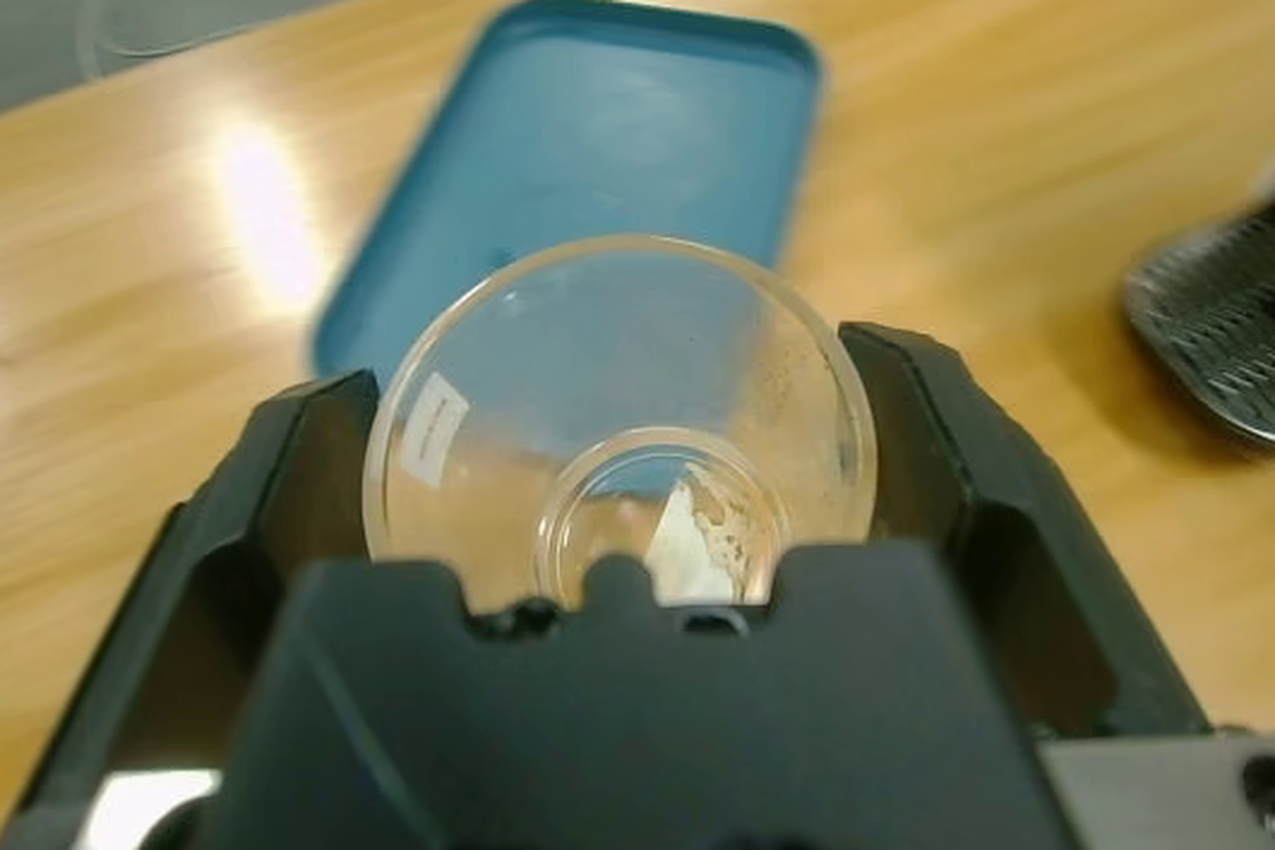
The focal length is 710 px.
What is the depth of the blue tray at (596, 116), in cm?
32.2
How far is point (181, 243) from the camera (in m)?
0.319
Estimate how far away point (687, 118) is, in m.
0.329
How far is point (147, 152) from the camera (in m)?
0.346
